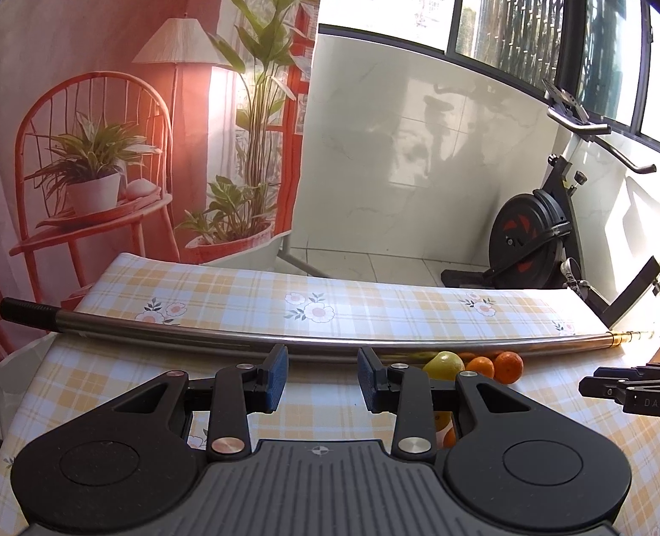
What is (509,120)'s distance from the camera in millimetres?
1227

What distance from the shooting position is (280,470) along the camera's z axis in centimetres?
5.2

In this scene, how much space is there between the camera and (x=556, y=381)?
33.6cm

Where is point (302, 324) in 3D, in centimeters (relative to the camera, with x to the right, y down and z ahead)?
(-3.4, 6.8, 38.0)

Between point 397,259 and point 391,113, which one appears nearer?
point 391,113

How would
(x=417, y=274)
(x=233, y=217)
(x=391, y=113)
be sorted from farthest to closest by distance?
(x=417, y=274) > (x=391, y=113) > (x=233, y=217)

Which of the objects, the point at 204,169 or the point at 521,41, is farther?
the point at 521,41

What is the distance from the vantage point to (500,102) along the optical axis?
46.52 inches

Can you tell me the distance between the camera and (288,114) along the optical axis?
0.950 m

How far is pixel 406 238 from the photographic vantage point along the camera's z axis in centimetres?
154.4

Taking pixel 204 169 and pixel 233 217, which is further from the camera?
pixel 233 217

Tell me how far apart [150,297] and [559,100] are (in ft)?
4.701

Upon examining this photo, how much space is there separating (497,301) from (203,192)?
794 millimetres

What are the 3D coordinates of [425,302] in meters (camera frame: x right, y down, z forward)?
(0.144, 0.051, 0.461)

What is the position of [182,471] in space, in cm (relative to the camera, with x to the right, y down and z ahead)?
(-2.8, 3.9, 4.7)

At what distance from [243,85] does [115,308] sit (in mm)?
718

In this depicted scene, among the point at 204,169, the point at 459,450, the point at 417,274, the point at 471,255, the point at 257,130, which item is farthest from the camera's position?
the point at 471,255

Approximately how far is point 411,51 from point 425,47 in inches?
5.91

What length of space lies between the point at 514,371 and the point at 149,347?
417 millimetres

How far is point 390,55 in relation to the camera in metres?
1.068

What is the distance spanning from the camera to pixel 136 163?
637 millimetres

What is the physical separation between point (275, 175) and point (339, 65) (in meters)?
0.548

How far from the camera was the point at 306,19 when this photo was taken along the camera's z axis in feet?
2.594
